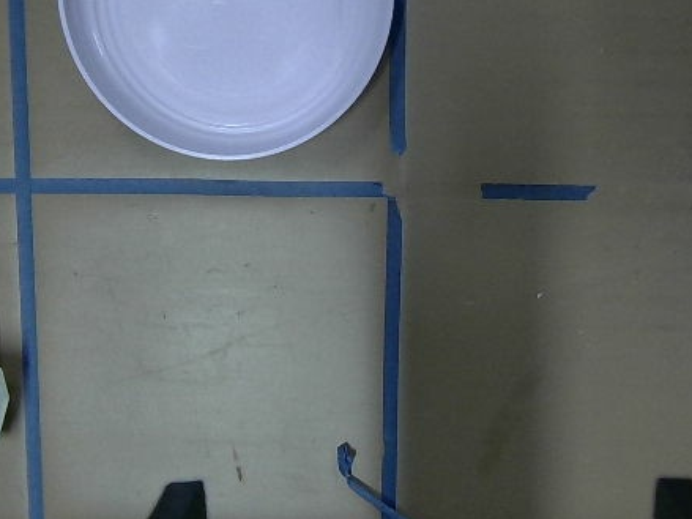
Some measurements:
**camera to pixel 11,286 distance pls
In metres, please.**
0.492 metres.

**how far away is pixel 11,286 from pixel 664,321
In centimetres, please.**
43.4 centimetres.

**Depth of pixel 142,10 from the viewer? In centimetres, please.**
45.5 centimetres.

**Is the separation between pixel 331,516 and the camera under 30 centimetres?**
No.

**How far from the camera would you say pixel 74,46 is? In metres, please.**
0.446 metres.

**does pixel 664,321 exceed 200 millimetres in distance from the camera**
Yes.

